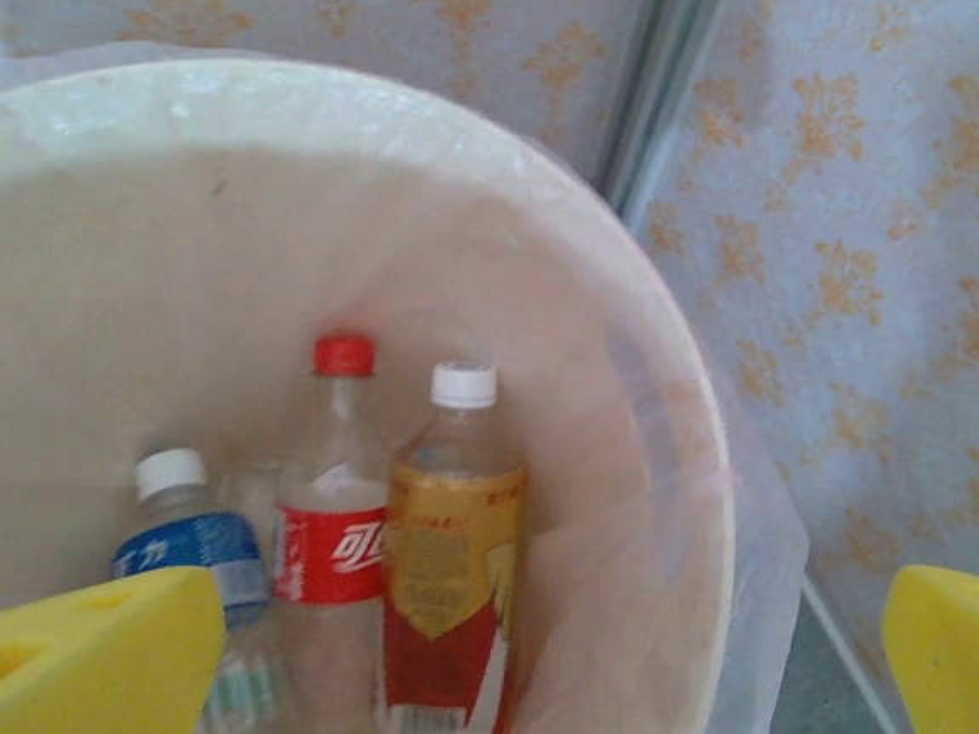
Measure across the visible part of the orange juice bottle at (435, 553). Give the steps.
Physical size ~ 6.3 cm
Edges: (385, 550), (520, 558)
Apparent size = sqrt((520 - 385)**2 + (558 - 550)**2) = 135 px
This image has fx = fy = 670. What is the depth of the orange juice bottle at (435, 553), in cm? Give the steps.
Distance from the camera = focal length * physical size / apparent size = 670 * 6.3 / 135 = 31.3 cm
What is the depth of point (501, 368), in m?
0.315
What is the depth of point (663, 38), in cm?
41.9
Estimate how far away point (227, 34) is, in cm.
32.7
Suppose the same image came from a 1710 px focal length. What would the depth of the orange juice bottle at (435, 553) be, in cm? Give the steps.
Distance from the camera = focal length * physical size / apparent size = 1710 * 6.3 / 135 = 79.8 cm
